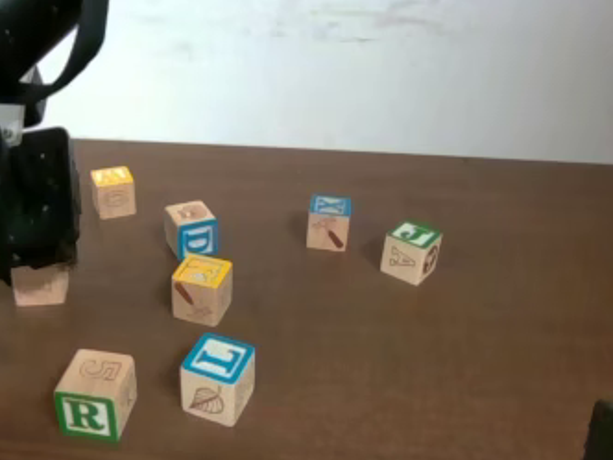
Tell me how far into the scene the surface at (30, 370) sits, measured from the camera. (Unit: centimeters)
Maybe 32.6 centimeters.
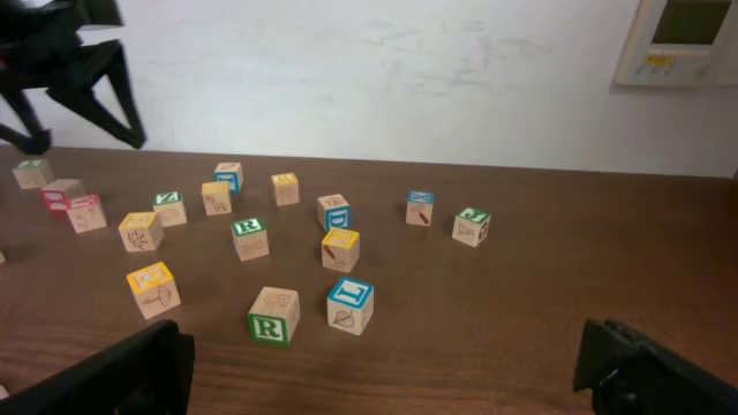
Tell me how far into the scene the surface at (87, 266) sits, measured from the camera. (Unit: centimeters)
Maybe 37.4 centimeters.
